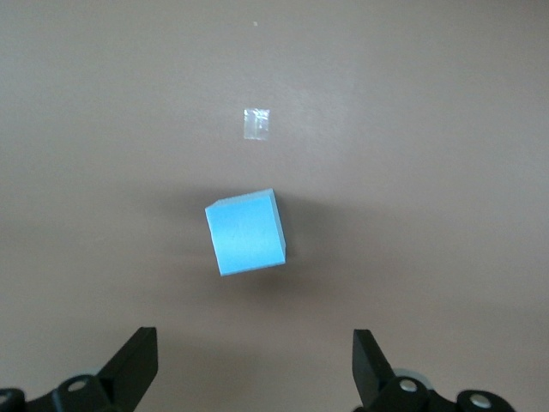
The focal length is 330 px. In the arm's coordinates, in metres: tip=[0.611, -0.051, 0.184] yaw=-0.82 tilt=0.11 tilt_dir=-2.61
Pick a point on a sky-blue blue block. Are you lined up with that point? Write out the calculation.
Sky-blue blue block: at (249, 240)
Spot straight below the gripper: (268, 251)
Gap right in the picture ~ -0.017 m
Gap up in the picture ~ 0.011 m
Picture right, in the arm's axes = (cos(yaw), sin(yaw)) = (cos(-0.82), sin(-0.82)) = (0.682, -0.731)
Picture up, in the arm's axes = (-sin(yaw), cos(yaw)) = (0.731, 0.682)
Move = gap right * picture right + gap up * picture up = -0.017 * (0.682, -0.731) + 0.011 * (0.731, 0.682) = (-0.004, 0.020) m
Goal = tip + move = (0.611, -0.051) + (-0.004, 0.020) = (0.607, -0.031) m
Distance to move = sqrt((-0.004)**2 + 0.020**2) = 0.02040 m
Lined up (within 0.02 m)? 0.02040 >= 0.02, so no
